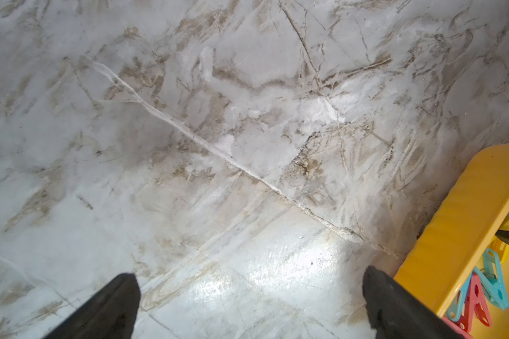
**Question:** State whether the red clothespin at x=476, y=301 appears left or right of the gripper.
**Answer:** Right

**Question:** Would you say the shallow yellow plastic storage box at x=445, y=247 is left or right of the gripper?
**Answer:** Right

**Question:** Range to the shallow yellow plastic storage box at x=445, y=247 (cm)?
**Answer:** 20.8 centimetres

**Question:** State the up/down offset of the red clothespin at x=476, y=301 from the gripper's pointing line in the gripper's own frame. Report lengths in cm.
**Answer:** Down by 14.7 centimetres

